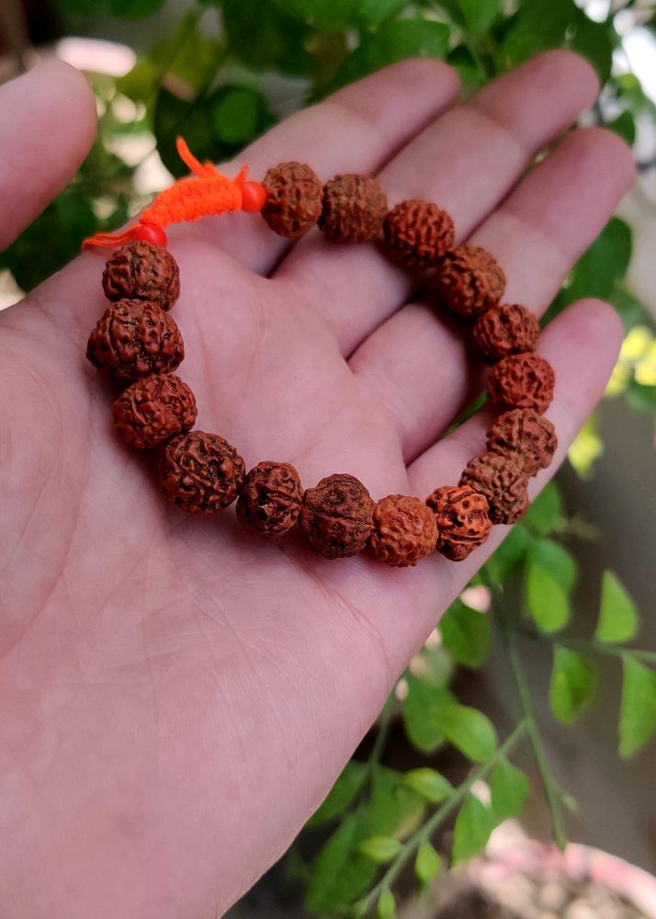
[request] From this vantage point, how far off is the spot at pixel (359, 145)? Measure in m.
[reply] Approximately 0.24 m.
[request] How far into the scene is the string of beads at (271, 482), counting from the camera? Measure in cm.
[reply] Approximately 19 cm.
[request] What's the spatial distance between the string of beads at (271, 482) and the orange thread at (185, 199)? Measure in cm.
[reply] Approximately 6 cm.
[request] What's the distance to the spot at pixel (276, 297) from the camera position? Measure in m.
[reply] Approximately 0.22 m.
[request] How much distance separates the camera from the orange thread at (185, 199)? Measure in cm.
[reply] Approximately 21 cm.
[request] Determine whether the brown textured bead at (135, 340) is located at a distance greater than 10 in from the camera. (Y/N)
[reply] N.
